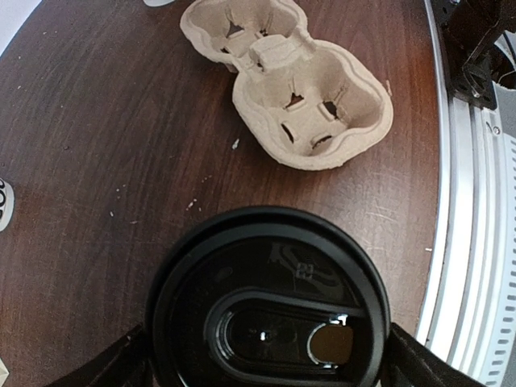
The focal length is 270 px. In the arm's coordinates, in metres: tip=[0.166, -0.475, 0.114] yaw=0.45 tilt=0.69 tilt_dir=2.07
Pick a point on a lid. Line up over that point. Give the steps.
Lid: at (268, 297)
Spot straight below the gripper: (268, 342)
Gap right in the image: about 0.000 m
Gap up in the image: about 0.019 m
Image right, in the arm's axes = (cos(yaw), sin(yaw)) = (cos(0.45), sin(0.45)) = (0.900, 0.435)
Image up, in the arm's axes = (-sin(yaw), cos(yaw)) = (-0.435, 0.900)
Move = gap right * image right + gap up * image up = 0.000 * (0.900, 0.435) + 0.019 * (-0.435, 0.900) = (-0.008, 0.017) m
New position = tip + move = (0.166, -0.475) + (-0.008, 0.017) = (0.158, -0.458) m
Distance to move = sqrt((-0.008)^2 + 0.017^2) = 0.019 m
Lined up already (within 0.02 m)? 0.019 < 0.02, so yes
